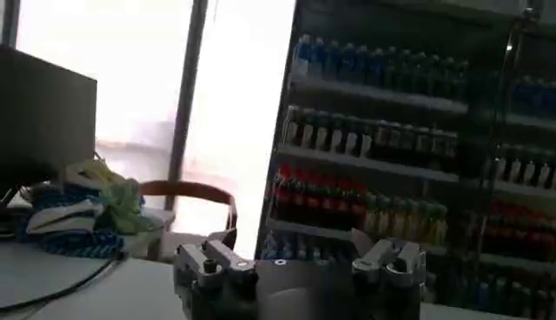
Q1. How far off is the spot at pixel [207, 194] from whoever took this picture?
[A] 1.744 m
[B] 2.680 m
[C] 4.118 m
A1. A

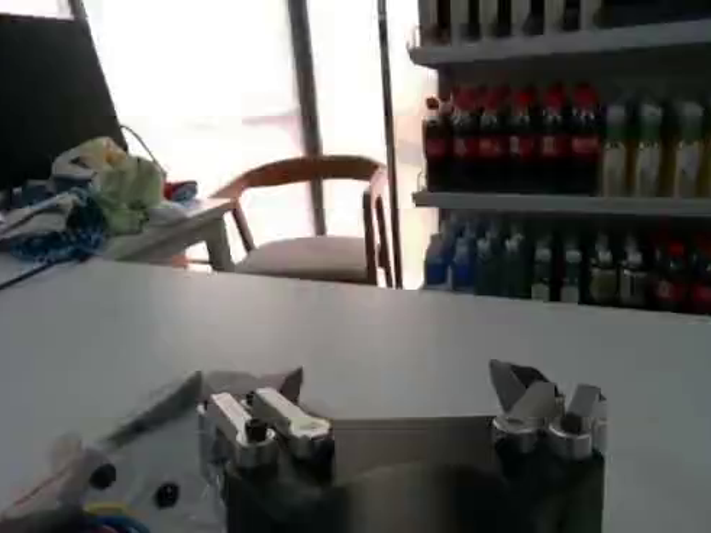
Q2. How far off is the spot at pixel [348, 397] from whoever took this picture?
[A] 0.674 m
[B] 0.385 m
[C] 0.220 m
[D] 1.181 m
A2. B

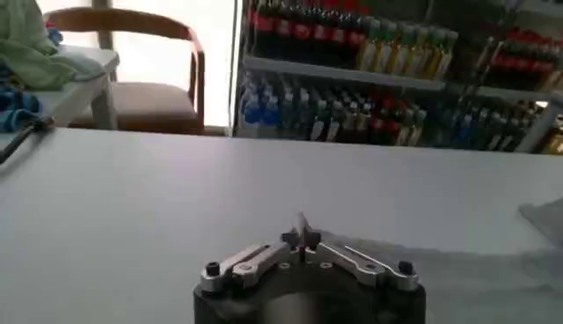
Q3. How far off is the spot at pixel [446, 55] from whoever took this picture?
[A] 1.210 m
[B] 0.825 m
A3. A

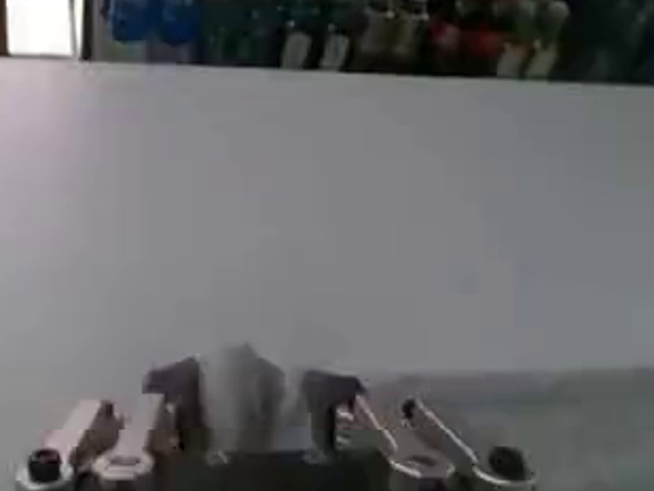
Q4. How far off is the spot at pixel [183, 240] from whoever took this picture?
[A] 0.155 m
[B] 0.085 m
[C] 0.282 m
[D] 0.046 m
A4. C

